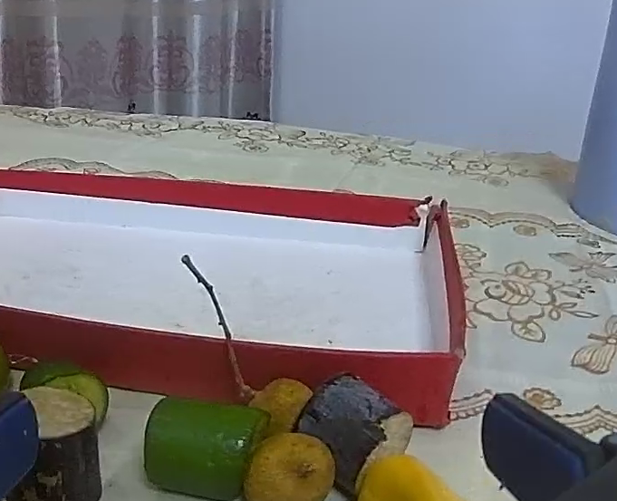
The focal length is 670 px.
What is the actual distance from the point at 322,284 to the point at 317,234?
0.057m

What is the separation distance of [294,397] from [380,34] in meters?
1.224

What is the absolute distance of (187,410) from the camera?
217mm

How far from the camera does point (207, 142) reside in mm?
678

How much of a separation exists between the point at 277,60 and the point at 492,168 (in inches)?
37.01

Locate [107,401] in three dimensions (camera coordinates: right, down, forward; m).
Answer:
(-0.076, 0.058, 0.244)

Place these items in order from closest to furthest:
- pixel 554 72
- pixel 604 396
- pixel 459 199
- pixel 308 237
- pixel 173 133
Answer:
pixel 604 396
pixel 308 237
pixel 459 199
pixel 173 133
pixel 554 72

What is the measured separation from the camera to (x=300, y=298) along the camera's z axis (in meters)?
0.366

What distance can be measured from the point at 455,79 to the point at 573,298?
996 mm

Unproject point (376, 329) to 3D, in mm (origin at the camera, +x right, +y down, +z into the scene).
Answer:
(34, 39, 337)

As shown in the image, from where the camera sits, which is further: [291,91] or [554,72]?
[291,91]

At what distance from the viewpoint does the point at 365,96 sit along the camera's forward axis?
4.625 ft

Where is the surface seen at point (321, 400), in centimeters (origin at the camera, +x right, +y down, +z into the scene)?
(0.5, 5.2, 23.2)

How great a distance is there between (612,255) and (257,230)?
25.9 centimetres

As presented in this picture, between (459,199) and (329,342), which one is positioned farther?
(459,199)

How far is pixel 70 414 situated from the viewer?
0.666ft

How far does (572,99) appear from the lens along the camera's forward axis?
1197 millimetres

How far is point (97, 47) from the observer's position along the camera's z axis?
46.37 inches

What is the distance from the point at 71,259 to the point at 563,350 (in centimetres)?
28.4

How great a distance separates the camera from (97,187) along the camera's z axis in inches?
17.35

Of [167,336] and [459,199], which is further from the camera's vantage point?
[459,199]

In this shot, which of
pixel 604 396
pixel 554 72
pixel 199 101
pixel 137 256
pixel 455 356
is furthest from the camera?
pixel 199 101

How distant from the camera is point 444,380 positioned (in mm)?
257
